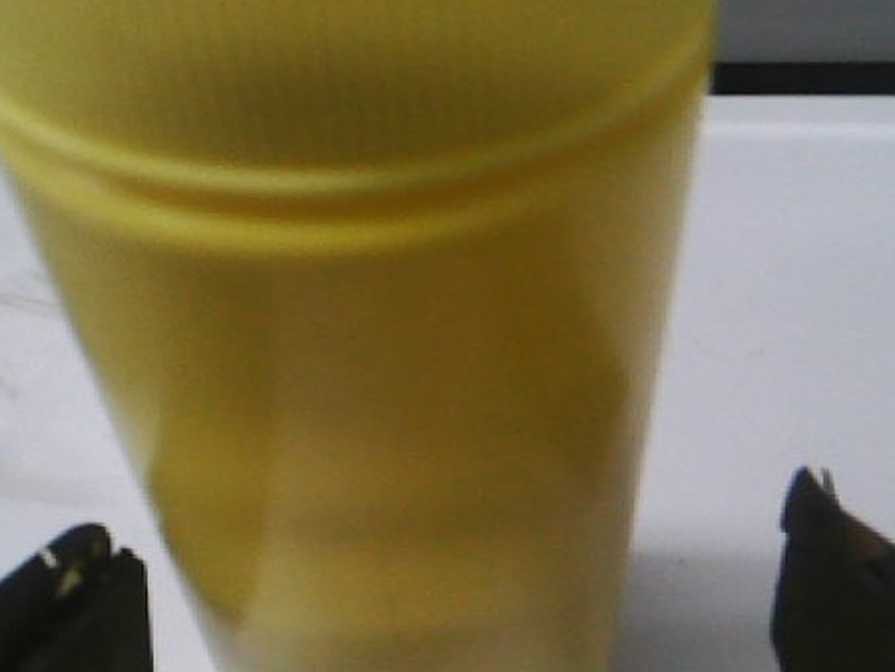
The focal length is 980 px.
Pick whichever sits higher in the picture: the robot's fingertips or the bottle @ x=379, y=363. The bottle @ x=379, y=363
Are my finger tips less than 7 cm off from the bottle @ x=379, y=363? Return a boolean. True
